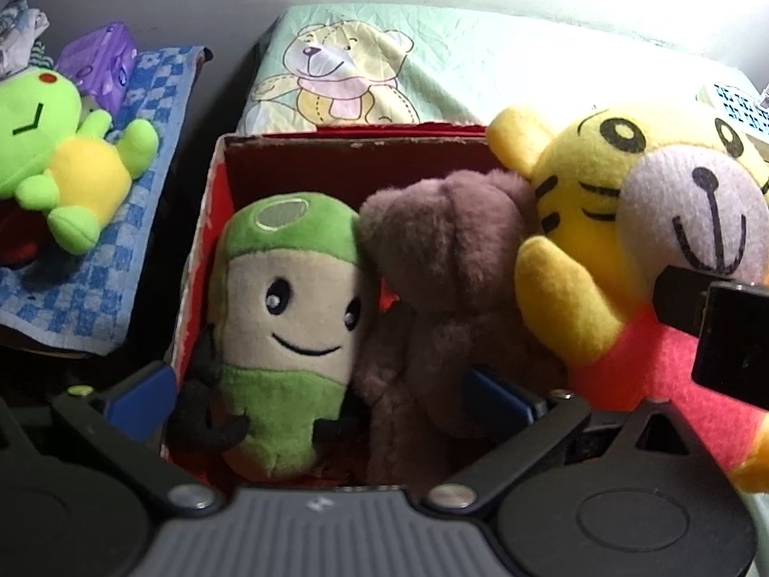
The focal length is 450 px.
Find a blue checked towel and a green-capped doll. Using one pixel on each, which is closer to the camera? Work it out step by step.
Blue checked towel: at (66, 302), depth ≈ 34.2 cm
Green-capped doll: at (295, 290), depth ≈ 16.9 cm
Compare the depths: 16.9 < 34.2
Closer: green-capped doll
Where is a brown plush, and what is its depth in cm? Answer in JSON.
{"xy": [444, 242], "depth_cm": 15.5}
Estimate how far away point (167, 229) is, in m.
0.528
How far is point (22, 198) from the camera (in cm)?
28.8
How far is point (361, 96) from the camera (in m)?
0.415
